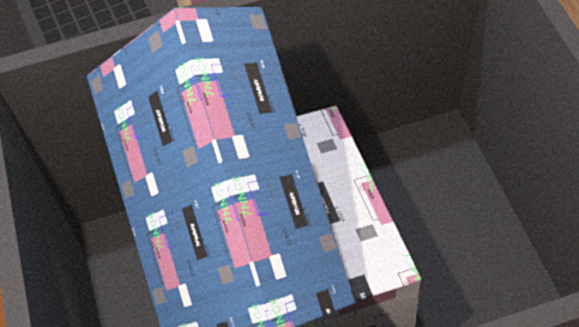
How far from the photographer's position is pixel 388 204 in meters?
0.731

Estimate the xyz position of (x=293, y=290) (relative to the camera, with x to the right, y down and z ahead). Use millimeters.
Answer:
(2, 71, 449)

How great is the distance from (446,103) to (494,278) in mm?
177

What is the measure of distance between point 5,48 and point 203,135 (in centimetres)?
40.0

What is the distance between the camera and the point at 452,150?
0.757m

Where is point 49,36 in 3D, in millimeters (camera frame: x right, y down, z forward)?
(-251, -133, 850)

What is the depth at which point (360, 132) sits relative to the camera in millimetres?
761

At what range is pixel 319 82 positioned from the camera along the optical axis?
678 millimetres

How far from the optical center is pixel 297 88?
675 millimetres

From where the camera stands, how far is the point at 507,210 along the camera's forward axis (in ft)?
2.362

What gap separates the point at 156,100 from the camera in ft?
1.562

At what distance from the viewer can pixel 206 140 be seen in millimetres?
449
